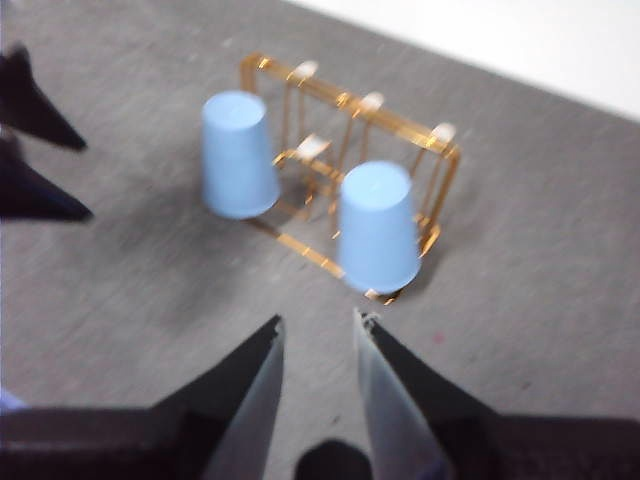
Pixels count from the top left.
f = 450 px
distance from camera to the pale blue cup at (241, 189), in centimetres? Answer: About 43.7 cm from the camera.
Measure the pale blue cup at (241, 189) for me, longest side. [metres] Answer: I'd put the pale blue cup at (241, 189) at 0.124 m.
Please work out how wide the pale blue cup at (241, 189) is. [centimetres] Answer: About 6.5 cm, judging by the image.
